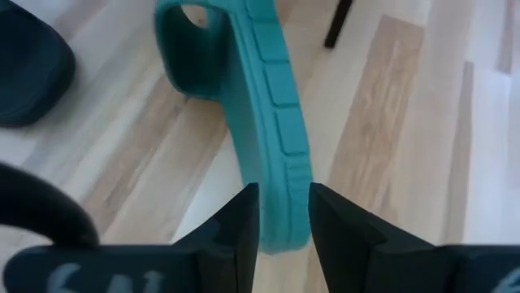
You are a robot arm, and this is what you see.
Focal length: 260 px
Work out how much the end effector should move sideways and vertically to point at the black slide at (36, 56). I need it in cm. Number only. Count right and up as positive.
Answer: [-18.1, 5.4]
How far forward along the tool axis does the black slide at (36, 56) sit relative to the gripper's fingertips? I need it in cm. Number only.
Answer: 11.3
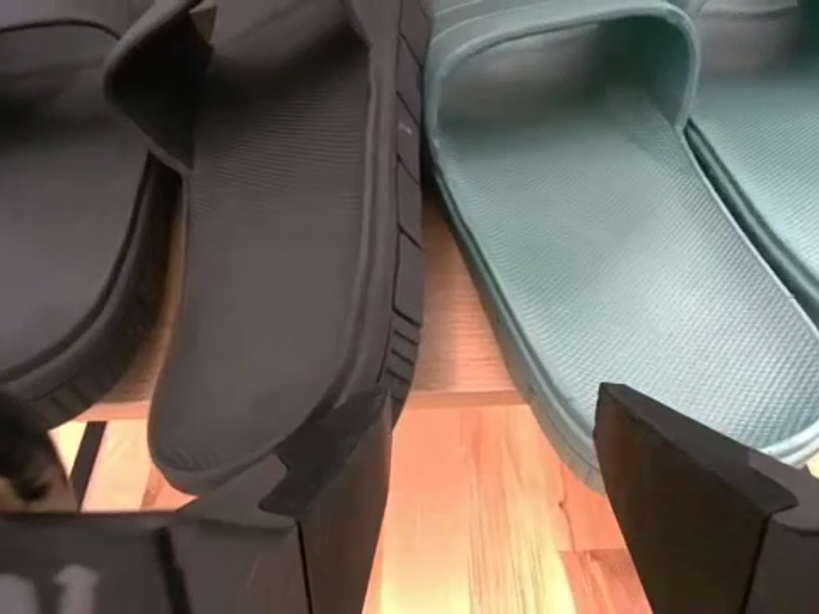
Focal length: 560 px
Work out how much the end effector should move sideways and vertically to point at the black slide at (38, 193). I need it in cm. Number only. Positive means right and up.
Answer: [-14.9, 3.0]
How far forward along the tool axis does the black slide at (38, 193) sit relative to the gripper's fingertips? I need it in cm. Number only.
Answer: 9.1
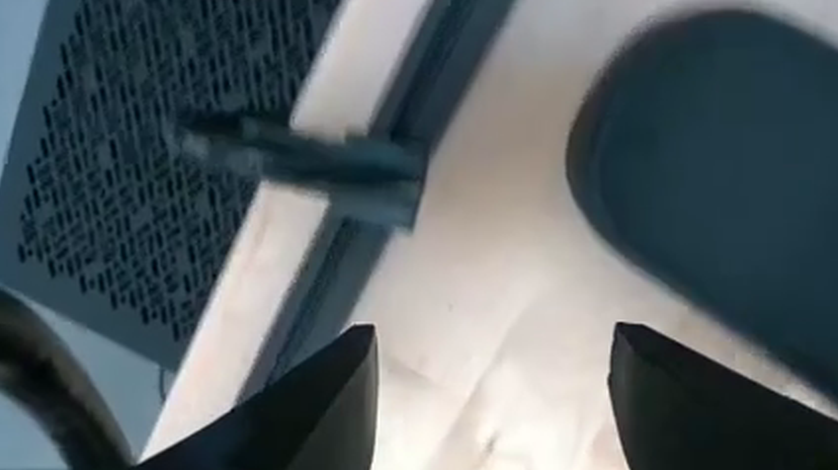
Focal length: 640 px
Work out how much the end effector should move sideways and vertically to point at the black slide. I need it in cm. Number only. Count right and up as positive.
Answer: [9.6, 0.6]
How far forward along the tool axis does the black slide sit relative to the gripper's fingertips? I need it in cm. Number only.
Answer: 6.7
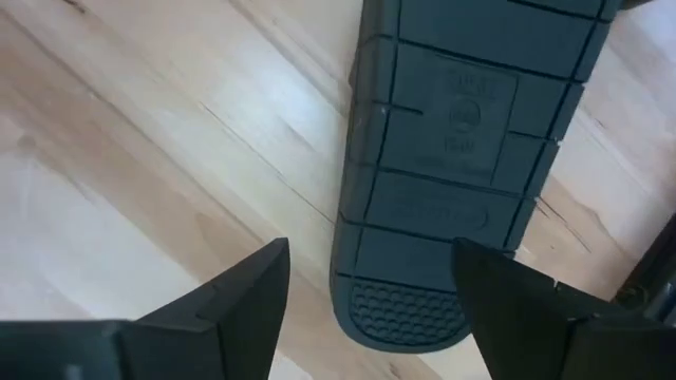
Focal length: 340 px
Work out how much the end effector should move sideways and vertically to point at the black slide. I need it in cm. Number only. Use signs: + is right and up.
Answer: [4.0, 5.3]
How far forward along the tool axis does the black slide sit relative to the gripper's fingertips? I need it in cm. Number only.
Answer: 4.3
